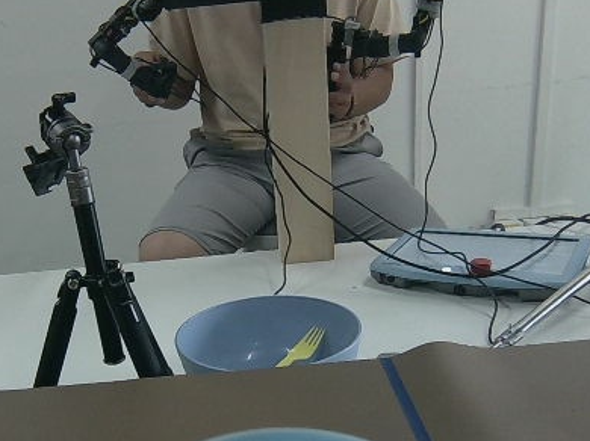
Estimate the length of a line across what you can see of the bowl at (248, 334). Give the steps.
Actual size ≈ 19.5 cm
Edges: (175, 340), (359, 323)
Apparent size = √((359 − 175)² + (340 − 323)²) = 185 px
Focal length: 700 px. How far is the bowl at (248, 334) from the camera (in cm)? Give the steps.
Depth = focal length × actual size ÷ apparent size = 700 × 19.5 ÷ 185 = 73.8 cm
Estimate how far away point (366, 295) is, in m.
1.05
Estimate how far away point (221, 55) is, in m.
1.49
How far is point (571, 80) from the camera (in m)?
2.36
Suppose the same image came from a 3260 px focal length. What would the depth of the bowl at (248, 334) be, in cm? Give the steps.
Depth = focal length × actual size ÷ apparent size = 3260 × 19.5 ÷ 185 = 343.6 cm
